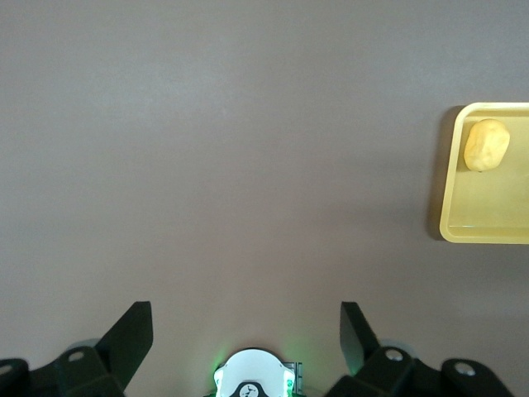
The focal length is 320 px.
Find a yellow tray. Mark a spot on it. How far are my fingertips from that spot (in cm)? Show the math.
Where the fingertips would meet: at (246, 323), depth ≈ 16.4 cm
Yellow tray: at (485, 204), depth ≈ 61.3 cm
Ahead = object depth - fingertip depth = 61.3 - 16.4 = 44.9 cm
Right of the fingertips ≈ 43.2 cm
Down from the fingertips ≈ -5.7 cm
Distance = √(ahead² + right² + down²) = √(44.9² + 43.2² + (-5.7)²) = 62.6 cm
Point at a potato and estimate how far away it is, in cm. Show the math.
Location: (489, 136)
Opposite edges: (479, 170), (494, 119)
Size in the image = √((494 - 479)² + (170 - 119)²) = 53 px
Physical size ≈ 9.1 cm
Distance = focal length × physical size / size in the image = 320 × 9.1 / 53 = 54.9 cm
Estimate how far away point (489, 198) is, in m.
0.610
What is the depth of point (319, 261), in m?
0.662
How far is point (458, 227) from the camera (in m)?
0.626
